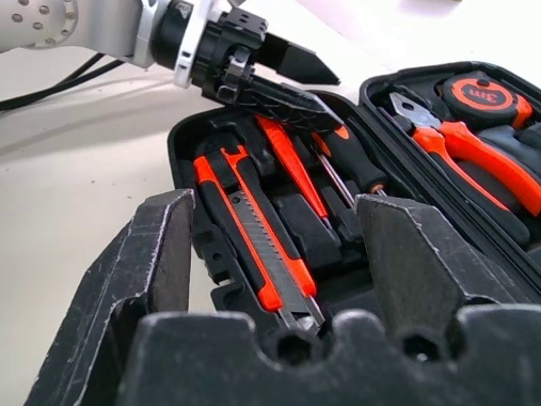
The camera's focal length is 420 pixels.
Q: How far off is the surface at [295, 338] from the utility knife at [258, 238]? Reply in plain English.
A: The straight-line distance between the utility knife at [258, 238] and the surface at [295, 338] is 0.174 m.
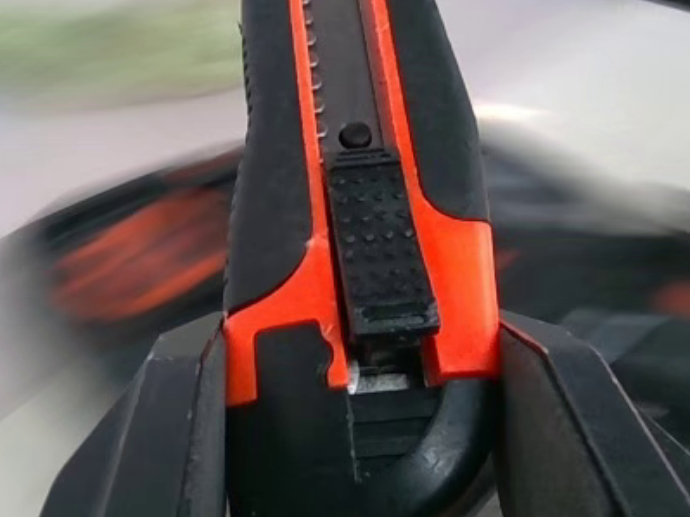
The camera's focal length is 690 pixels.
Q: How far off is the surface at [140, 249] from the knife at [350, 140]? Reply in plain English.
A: The straight-line distance between the knife at [350, 140] and the surface at [140, 249] is 0.174 m.
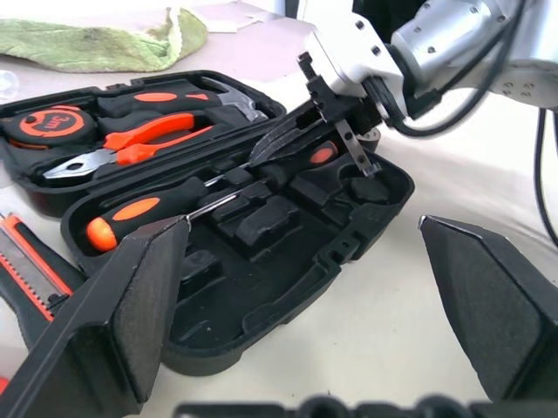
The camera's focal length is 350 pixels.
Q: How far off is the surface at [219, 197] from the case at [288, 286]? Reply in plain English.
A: The straight-line distance between the case at [288, 286] and the surface at [219, 197] is 0.080 m.
